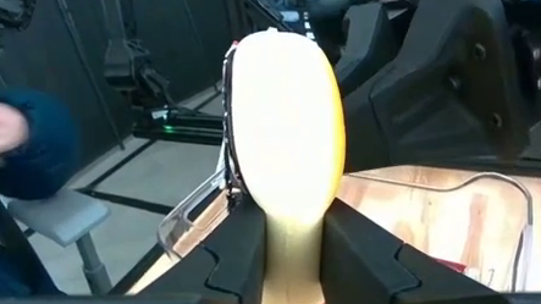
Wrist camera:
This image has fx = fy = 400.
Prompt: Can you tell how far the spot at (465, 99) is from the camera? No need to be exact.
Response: Somewhere near 13 cm.

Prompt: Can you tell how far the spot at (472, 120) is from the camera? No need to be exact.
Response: Somewhere near 14 cm.

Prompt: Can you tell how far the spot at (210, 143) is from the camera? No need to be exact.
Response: Somewhere near 69 cm.

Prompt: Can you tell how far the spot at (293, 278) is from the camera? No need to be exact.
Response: Somewhere near 9 cm.

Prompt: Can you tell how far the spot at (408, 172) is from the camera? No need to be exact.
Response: Somewhere near 51 cm.

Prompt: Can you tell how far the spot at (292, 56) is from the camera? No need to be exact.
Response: Somewhere near 10 cm.

